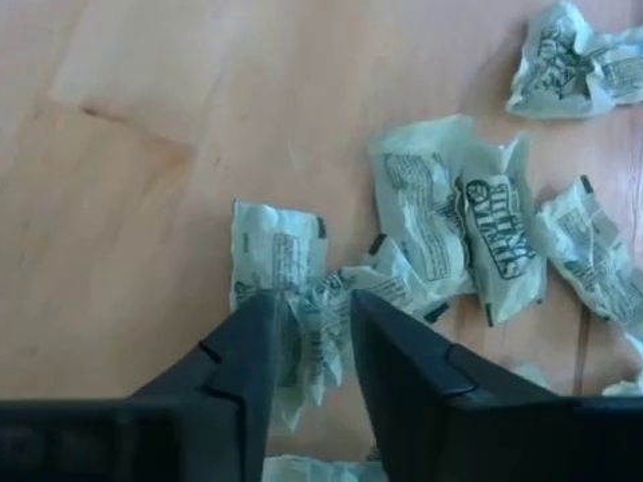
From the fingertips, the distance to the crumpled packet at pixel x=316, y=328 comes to 0.3 in.
